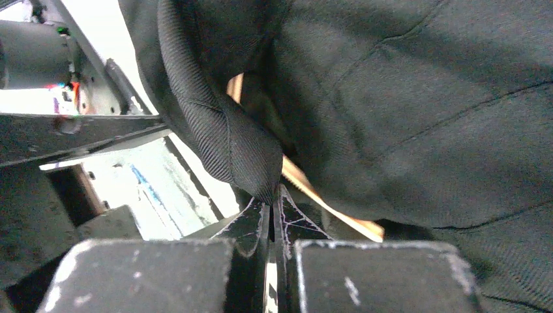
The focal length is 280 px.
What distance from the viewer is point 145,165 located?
0.282 metres

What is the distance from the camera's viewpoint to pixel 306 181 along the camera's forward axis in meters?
0.174

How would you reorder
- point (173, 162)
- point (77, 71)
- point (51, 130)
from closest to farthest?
point (51, 130) < point (173, 162) < point (77, 71)

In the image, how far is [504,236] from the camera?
128 mm

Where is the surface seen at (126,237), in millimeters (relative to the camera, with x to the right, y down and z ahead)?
(-91, 49, 171)

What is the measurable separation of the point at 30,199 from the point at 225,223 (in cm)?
13.7

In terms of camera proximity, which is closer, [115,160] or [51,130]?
[51,130]

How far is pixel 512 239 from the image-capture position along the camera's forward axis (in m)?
0.126

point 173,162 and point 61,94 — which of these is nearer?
point 173,162

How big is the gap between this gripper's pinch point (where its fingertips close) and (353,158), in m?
0.050

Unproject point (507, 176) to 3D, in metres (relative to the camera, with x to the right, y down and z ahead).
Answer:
(0.102, 0.008, 0.123)

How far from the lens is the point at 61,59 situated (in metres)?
0.275

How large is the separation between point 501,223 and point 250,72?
0.153m

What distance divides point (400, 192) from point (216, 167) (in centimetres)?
9.6

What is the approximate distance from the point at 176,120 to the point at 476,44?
14.3cm

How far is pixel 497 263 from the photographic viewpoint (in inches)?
5.17

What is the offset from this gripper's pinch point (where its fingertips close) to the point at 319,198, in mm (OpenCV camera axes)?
(29, 8, 23)

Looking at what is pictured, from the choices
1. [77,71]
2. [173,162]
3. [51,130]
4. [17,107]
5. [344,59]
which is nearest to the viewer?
[51,130]

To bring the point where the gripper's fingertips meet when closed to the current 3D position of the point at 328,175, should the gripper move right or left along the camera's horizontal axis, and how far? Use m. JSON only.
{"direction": "right", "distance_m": 0.033}

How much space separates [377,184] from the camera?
0.509 feet

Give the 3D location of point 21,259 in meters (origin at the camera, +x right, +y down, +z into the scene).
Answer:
(-0.096, 0.039, 0.106)

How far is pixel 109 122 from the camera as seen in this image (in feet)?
0.444

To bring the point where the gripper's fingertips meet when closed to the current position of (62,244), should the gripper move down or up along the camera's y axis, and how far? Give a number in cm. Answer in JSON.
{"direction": "down", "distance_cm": 2.2}

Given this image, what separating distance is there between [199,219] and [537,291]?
22.8 cm

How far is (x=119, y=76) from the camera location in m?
0.269

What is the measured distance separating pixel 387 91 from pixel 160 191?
23.0cm
